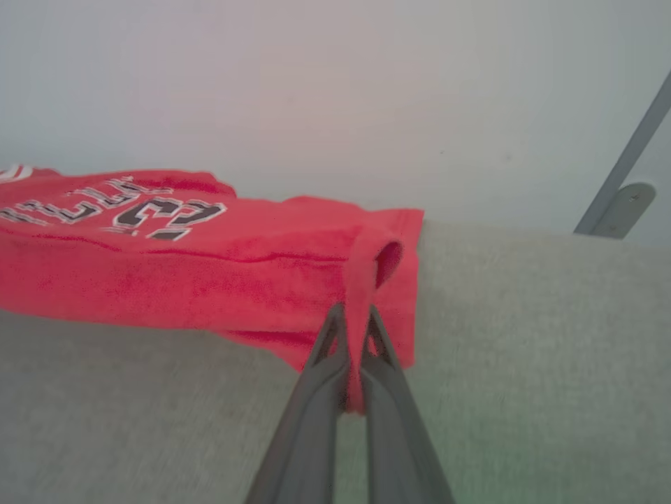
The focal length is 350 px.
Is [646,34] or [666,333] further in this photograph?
[646,34]

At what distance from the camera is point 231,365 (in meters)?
0.180

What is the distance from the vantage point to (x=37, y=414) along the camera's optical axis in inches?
6.61

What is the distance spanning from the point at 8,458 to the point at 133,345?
7.0 centimetres

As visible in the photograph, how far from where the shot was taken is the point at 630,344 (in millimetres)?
183

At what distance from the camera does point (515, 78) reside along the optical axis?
0.935ft

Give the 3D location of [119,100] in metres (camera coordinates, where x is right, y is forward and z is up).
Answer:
(-0.232, 0.370, 0.162)

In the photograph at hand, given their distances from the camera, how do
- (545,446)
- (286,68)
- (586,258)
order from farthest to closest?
(286,68) → (586,258) → (545,446)

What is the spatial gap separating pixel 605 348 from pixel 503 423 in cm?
7.8

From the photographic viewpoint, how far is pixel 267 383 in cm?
17.2

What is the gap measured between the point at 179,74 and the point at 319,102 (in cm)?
13.8

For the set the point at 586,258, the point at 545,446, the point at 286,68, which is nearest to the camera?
the point at 545,446

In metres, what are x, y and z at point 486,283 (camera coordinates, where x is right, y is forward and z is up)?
(0.094, 0.211, -0.020)

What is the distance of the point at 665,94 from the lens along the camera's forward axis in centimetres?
29.1

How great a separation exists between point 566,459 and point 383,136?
0.971 feet

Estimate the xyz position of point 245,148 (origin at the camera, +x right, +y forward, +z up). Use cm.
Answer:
(-10.1, 38.9, 11.6)

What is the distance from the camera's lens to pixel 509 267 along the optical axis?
221mm

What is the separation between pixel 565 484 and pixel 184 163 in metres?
0.446

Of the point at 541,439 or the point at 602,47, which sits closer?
the point at 541,439

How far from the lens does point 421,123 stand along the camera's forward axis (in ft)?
1.086

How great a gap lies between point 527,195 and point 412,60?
0.197 m

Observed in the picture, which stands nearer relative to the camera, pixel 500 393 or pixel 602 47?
pixel 500 393

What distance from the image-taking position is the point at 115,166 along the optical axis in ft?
1.465
